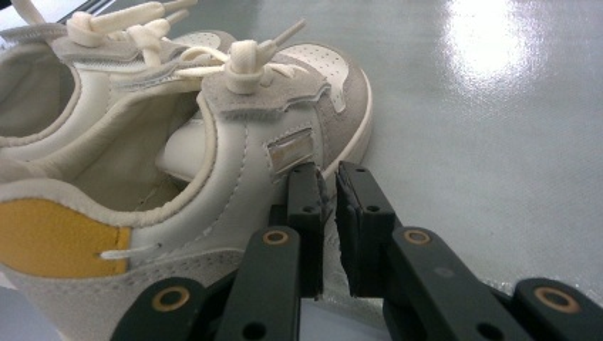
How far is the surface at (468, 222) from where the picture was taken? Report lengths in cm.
12.3 cm

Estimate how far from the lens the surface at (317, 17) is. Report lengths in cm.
23.5 cm

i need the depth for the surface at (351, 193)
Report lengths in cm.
8.5 cm

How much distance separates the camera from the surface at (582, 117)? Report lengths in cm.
14.5 cm

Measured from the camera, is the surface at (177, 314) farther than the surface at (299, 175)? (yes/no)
No

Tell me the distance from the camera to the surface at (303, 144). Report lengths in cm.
9.3 cm

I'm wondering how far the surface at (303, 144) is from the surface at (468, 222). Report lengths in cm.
7.8 cm

